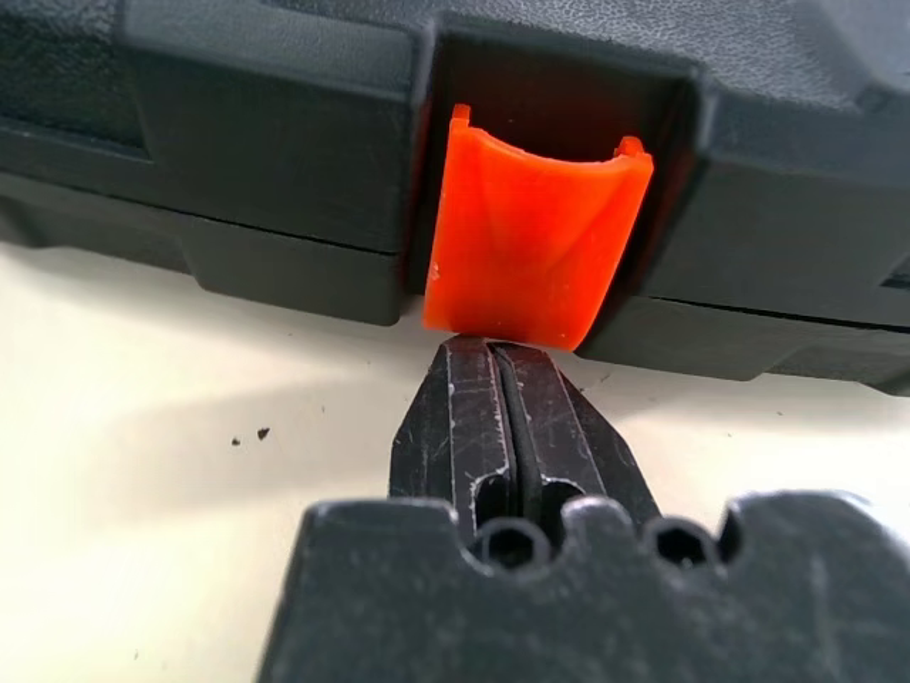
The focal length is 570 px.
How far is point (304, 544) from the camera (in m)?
0.046
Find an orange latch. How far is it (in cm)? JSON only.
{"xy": [533, 235], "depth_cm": 7.6}
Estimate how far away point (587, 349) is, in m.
0.105
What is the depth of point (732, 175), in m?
0.071
